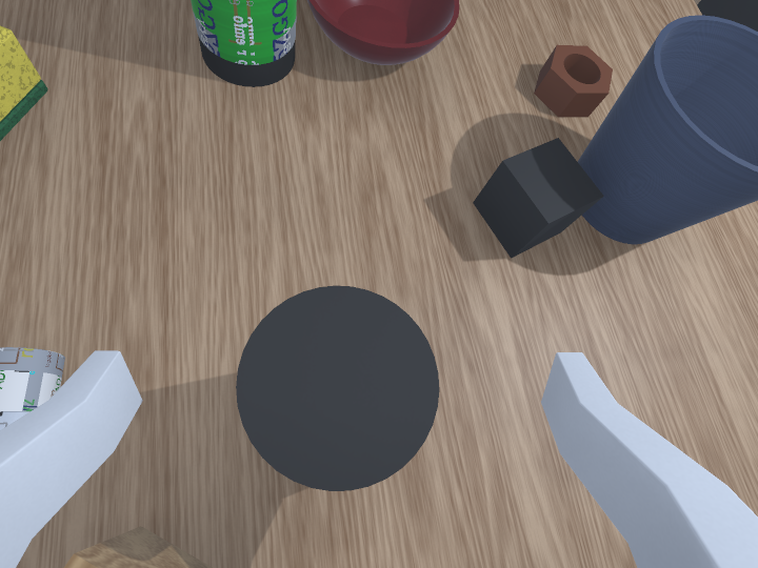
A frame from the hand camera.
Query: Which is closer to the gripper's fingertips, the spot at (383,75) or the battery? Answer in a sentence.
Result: Of the battery and the spot at (383,75), the fingertips are closer to the battery.
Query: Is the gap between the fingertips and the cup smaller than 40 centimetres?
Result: Yes.
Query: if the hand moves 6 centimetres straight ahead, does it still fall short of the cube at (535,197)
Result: Yes.
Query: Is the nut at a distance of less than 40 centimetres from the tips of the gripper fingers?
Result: Yes.
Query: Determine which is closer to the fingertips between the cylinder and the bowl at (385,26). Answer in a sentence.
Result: In the comparison of the cylinder and the bowl, the gripper's nearest is the cylinder.
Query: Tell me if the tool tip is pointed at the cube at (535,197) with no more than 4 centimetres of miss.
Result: No.
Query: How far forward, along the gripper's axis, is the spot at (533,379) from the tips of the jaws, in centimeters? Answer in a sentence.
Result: To be level with the spot at (533,379), the gripper must still advance 6.7 centimetres.
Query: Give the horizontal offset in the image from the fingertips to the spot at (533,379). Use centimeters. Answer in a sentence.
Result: In the left-right direction, the spot at (533,379) is displaced from the claw by 8.3 centimetres to the right.
